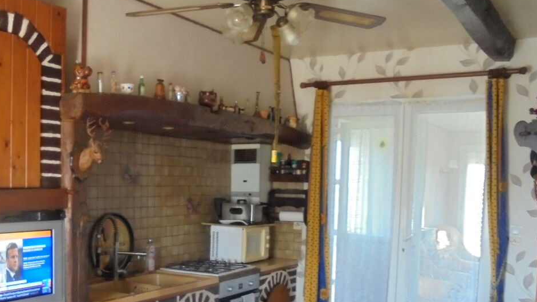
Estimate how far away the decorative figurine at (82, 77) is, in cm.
306.2
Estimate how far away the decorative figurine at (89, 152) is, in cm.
303.5
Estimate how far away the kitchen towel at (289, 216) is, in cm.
530.7
